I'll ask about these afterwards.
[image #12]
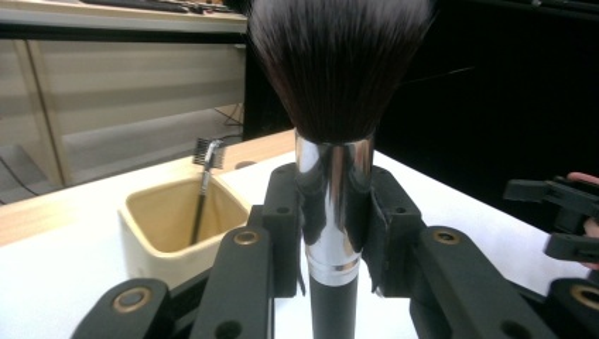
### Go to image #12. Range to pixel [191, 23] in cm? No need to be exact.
about 136 cm

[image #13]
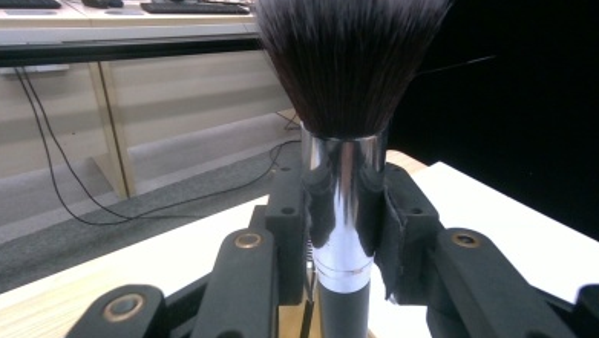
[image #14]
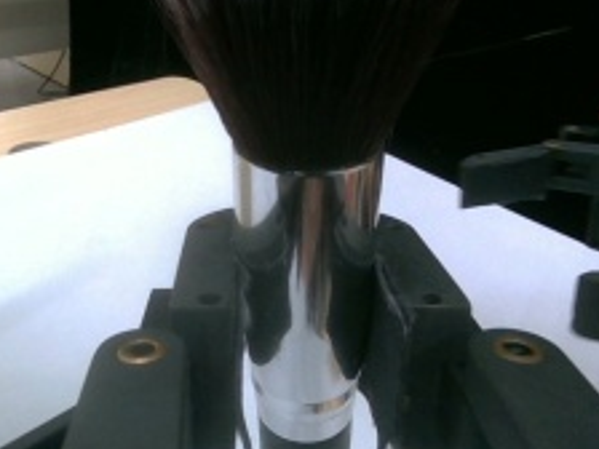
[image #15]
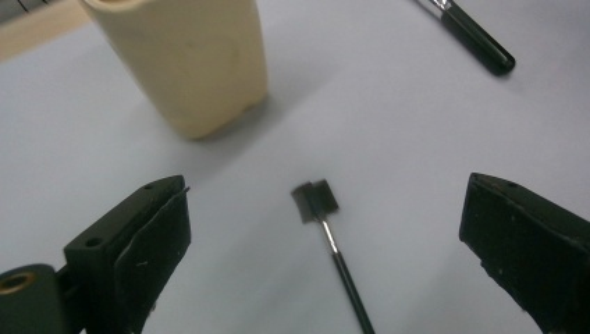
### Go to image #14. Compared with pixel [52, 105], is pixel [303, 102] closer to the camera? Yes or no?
yes

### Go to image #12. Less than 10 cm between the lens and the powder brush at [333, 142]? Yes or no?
yes

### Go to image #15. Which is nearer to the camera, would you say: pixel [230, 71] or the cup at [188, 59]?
the cup at [188, 59]

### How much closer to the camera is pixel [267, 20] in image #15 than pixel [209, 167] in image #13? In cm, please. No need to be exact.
148 cm

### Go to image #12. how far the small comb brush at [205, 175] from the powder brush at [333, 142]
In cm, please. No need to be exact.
about 20 cm

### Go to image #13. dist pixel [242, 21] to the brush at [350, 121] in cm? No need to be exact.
about 145 cm

